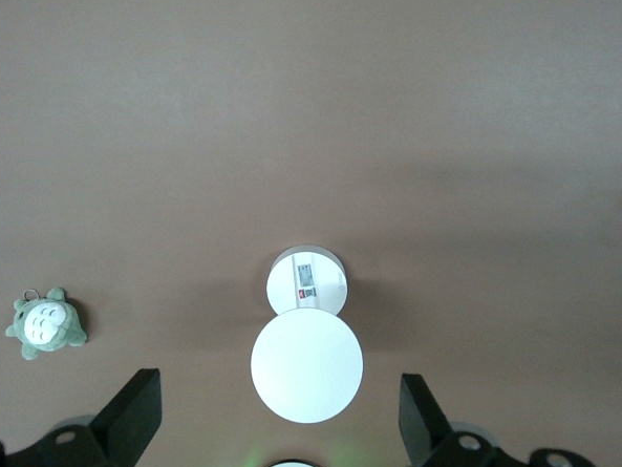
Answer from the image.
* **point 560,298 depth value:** 0.624 m.
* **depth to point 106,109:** 0.559 m.
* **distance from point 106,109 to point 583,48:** 0.645 m.
